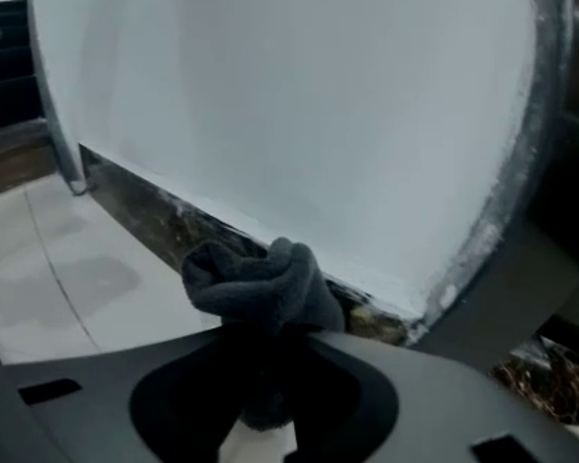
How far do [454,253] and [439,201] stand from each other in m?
0.034

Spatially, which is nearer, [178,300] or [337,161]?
[337,161]

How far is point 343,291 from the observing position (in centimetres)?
12.9

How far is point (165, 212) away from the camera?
0.638ft

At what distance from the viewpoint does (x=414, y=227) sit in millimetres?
112

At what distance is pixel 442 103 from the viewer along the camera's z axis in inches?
3.14

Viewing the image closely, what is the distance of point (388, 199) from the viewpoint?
11.3cm

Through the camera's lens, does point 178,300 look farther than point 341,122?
Yes

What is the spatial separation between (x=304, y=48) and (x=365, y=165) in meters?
0.077

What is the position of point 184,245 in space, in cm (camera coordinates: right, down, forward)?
(-10.8, 1.5, 19.7)

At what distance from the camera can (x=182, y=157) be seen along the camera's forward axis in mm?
172

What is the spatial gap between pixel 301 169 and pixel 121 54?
0.907 feet

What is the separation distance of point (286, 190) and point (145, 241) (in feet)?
0.748

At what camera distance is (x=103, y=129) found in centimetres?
22.6

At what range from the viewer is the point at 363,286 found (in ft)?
0.416

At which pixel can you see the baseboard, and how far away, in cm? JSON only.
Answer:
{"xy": [140, 209], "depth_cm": 22.2}

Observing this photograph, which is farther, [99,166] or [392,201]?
[99,166]

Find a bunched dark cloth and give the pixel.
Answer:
(260,282)

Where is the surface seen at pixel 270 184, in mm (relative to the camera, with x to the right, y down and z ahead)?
(-13, -33, 143)
